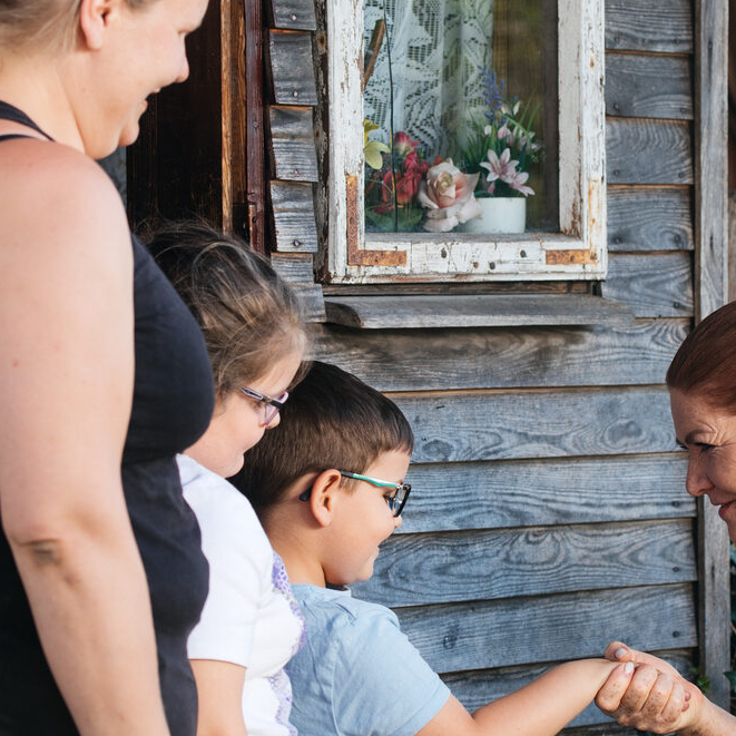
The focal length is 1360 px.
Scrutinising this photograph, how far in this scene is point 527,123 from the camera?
3.23 m

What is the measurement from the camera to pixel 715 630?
3451 millimetres

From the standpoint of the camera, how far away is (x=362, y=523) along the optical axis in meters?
2.01

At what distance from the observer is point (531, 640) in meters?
3.19

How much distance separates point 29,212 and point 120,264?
0.09 m

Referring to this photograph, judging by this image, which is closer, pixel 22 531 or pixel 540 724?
pixel 22 531

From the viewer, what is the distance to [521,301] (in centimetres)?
309

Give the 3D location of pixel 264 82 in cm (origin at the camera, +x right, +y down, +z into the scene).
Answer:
(-22, -59, 281)

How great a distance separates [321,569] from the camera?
2024mm

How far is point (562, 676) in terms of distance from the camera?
209 cm

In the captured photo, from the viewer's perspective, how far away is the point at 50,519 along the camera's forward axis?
1196mm

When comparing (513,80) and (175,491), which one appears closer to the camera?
(175,491)

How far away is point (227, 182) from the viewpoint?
2.78 meters

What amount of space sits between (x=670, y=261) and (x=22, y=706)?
2405 millimetres

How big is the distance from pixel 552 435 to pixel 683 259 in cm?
59

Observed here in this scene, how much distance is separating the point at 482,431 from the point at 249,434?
1.34m

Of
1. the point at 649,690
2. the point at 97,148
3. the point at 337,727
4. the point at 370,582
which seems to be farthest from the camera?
the point at 370,582

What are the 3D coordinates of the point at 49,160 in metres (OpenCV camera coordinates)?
(-0.29, -0.19, 1.25)

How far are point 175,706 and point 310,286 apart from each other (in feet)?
5.07

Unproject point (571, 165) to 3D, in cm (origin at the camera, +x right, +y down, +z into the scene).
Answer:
(48, -48, 319)

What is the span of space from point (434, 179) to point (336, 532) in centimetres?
128

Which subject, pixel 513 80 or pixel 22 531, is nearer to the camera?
pixel 22 531

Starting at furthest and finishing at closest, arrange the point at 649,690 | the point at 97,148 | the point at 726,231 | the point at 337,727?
1. the point at 726,231
2. the point at 649,690
3. the point at 337,727
4. the point at 97,148
